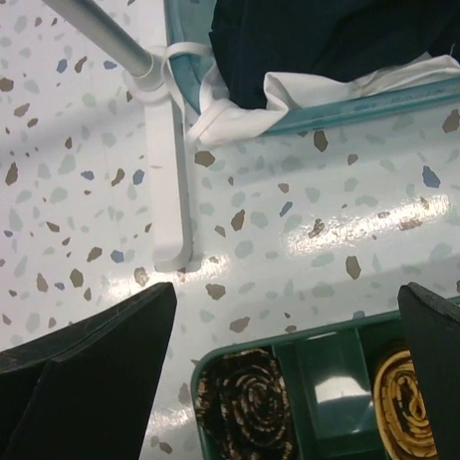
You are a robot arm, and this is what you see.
Image question: is the white garment at (224, 123) up or down from the green compartment tray at (331, 362)?
up
To line up with the green compartment tray at (331, 362), should the gripper sidestep left or right?
right
From the gripper, is the white garment at (224, 123) toward the left or right edge of the image?
left
